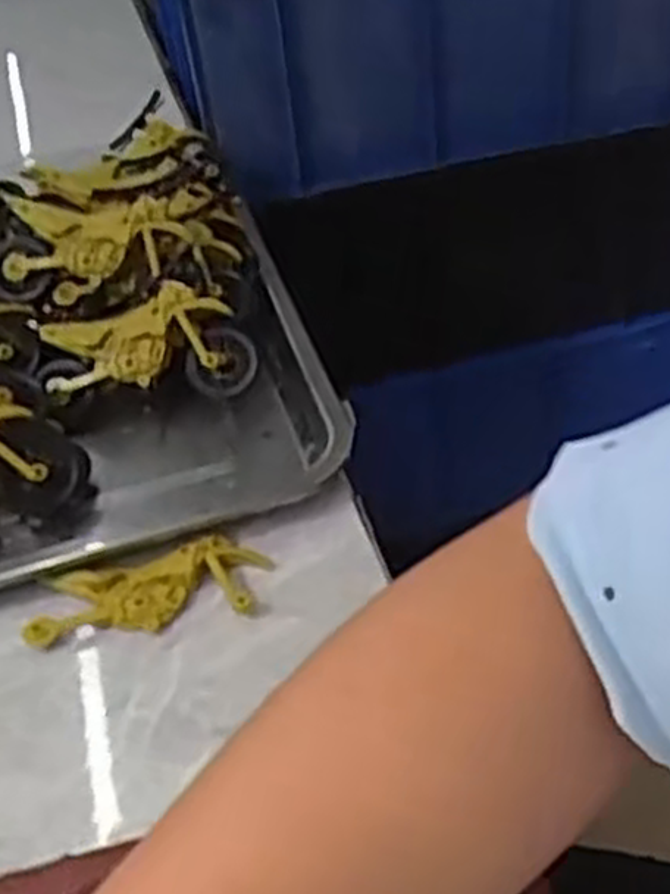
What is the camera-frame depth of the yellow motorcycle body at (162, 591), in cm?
47.5
